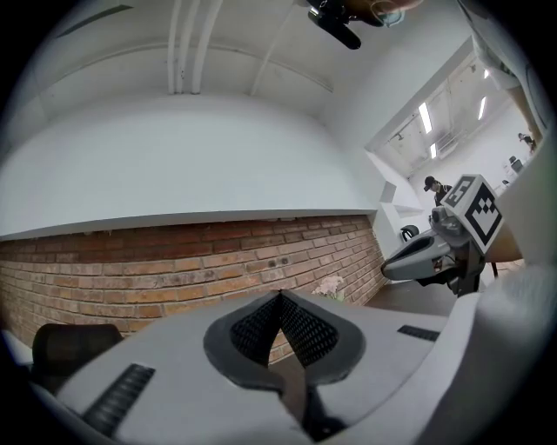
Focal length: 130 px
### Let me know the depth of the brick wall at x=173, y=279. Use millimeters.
approximately 426 millimeters

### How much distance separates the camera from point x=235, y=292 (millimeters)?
approximately 506 millimeters

